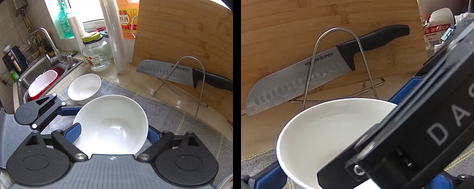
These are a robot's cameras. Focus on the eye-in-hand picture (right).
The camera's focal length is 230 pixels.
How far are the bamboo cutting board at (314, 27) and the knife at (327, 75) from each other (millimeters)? 79 mm.
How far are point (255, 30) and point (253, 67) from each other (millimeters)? 57 mm.
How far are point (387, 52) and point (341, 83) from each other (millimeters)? 95 mm.
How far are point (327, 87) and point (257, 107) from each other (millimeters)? 115 mm.
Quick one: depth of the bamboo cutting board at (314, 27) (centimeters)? 33.9 cm.
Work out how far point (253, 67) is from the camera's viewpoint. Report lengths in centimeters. 31.4 cm.
